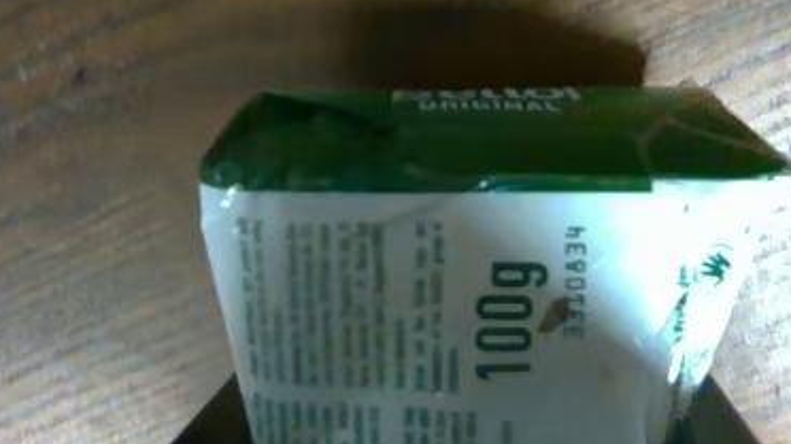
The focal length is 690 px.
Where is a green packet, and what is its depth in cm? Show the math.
Position in the image: (481, 243)
Opposite edges: (220, 296), (734, 296)
Apparent size = 734 - 220 = 514 px
True size ≈ 4.8 cm
Depth = focal length · true size / apparent size = 690 · 4.8 / 514 = 6.4 cm
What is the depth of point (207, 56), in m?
0.091
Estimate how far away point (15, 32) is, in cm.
9.1
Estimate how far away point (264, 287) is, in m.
0.064
